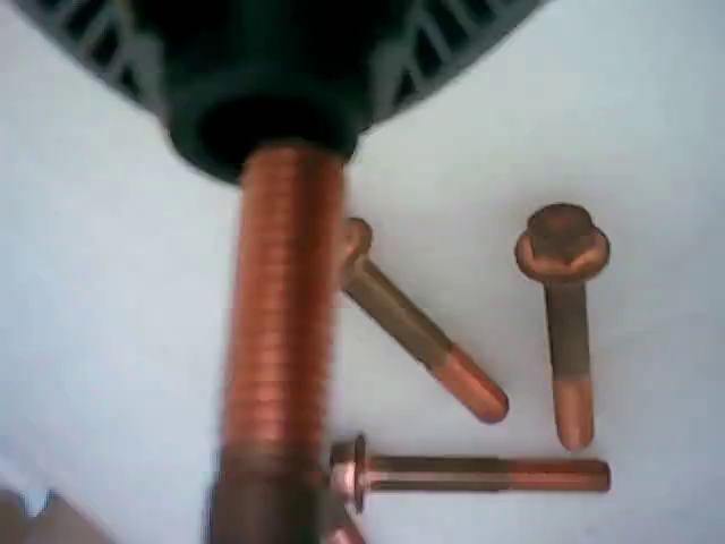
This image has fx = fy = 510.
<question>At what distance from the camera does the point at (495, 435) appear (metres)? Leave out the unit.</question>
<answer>0.222</answer>
